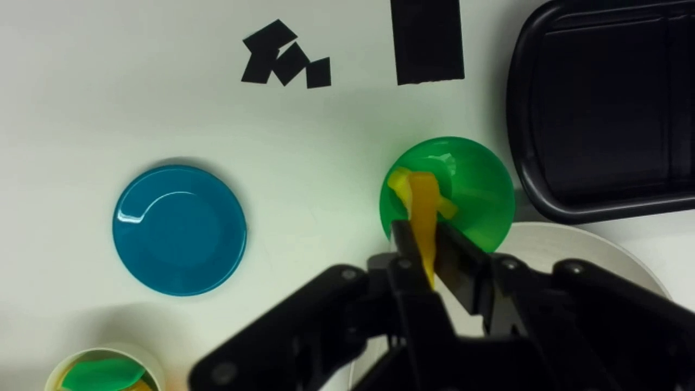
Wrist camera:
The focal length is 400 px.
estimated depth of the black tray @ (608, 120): 11.6in
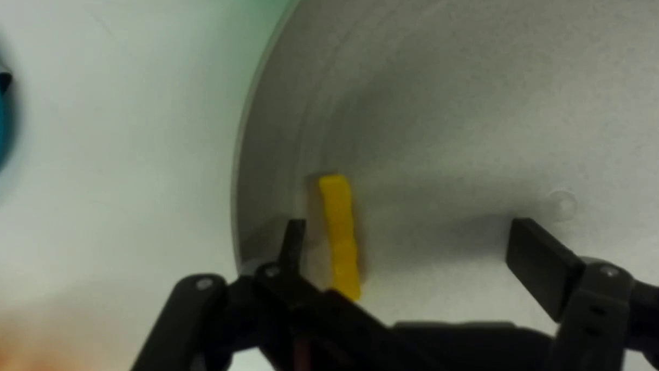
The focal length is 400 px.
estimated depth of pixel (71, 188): 7.5in
